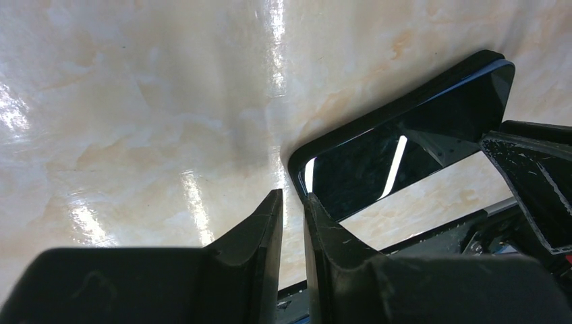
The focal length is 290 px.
The surface at [364, 179] appears at a camera distance of 19.3 cm.
Seen from the camera, the surface at [86, 21] lies at a depth of 9.6 cm.
Along the camera's viewing axis, the surface at [244, 55] is 12.4 cm out.
Judging by eye, the surface at [249, 44] is 12.3 cm from the camera.
From the viewpoint of this photo, the surface at [270, 256] is 8.0 cm away.
Of the surface at [485, 83] and the surface at [220, 146], the more remote from the camera is the surface at [485, 83].
The straight-line distance between the surface at [270, 256] and the surface at [220, 146] is 8.1 cm.
